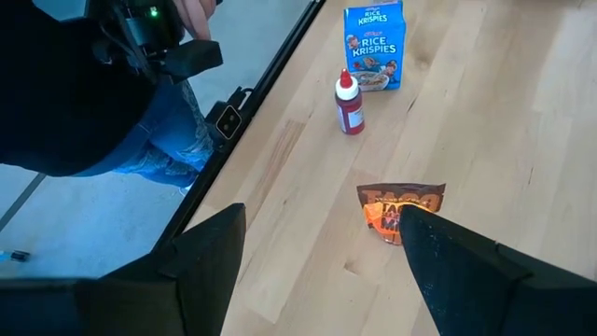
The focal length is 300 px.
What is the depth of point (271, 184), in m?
0.449
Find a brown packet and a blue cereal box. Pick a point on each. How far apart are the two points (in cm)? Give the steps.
Brown packet: pixel (384, 197), depth ≈ 29.9 cm
Blue cereal box: pixel (374, 23), depth ≈ 36.8 cm
Gap across the image ≈ 20.5 cm
Depth gap = 36.8 - 29.9 = 6.9 cm
Distance = sqrt(gap across the image^2 + depth gap^2) = sqrt(20.5^2 + 6.9^2) = 21.6 cm
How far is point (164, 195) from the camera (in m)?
1.523
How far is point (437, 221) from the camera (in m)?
0.088
